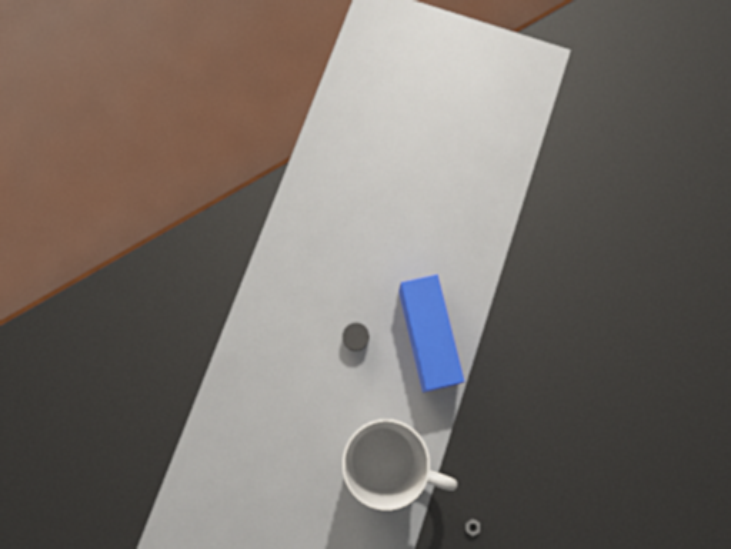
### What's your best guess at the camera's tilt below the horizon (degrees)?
78 degrees.

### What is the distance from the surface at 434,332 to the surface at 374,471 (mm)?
148 mm.

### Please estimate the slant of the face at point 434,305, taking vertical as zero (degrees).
90 degrees.

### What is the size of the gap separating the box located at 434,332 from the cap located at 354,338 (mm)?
40 mm.

